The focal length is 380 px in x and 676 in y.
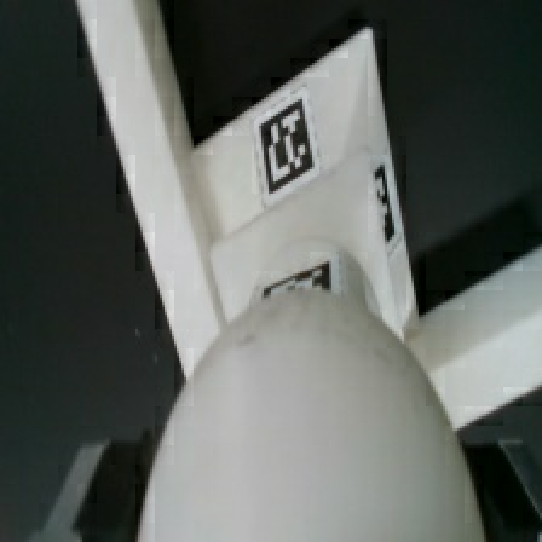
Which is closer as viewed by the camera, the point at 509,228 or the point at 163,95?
the point at 163,95

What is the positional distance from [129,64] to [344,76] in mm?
87

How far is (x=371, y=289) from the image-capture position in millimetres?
124

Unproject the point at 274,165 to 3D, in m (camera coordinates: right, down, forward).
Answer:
(0.000, -0.025, 0.166)

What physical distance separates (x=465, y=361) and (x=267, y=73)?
0.377ft

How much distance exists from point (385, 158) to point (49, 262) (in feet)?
0.557

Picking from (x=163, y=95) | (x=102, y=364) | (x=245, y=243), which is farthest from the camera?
(x=102, y=364)

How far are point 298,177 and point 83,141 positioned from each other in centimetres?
10.6

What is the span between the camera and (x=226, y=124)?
18.2 centimetres

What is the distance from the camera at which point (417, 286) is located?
194 mm

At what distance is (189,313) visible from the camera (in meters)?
0.165

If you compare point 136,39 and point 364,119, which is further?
point 364,119

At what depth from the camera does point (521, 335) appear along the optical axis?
166 millimetres

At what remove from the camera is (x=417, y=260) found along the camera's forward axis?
0.192 metres

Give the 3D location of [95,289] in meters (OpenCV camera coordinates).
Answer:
(-0.093, 0.007, 0.200)

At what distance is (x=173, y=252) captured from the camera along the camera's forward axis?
16.1 centimetres

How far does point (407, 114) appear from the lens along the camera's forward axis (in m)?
0.178

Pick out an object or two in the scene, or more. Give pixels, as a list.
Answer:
- white ball-shaped bulb (303, 424)
